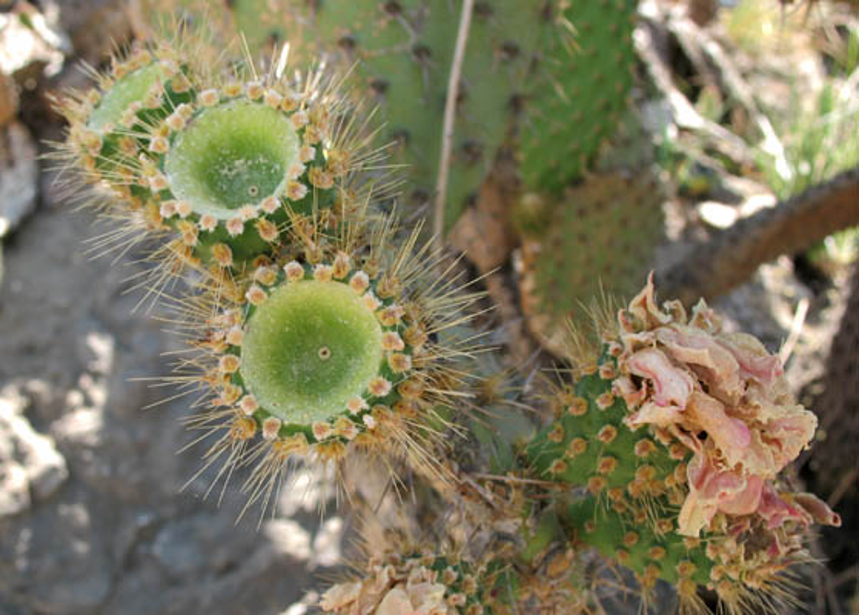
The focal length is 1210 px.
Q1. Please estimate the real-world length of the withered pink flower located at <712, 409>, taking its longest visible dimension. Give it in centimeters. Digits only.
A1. 5.2

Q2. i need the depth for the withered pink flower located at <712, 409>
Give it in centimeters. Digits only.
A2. 23.2

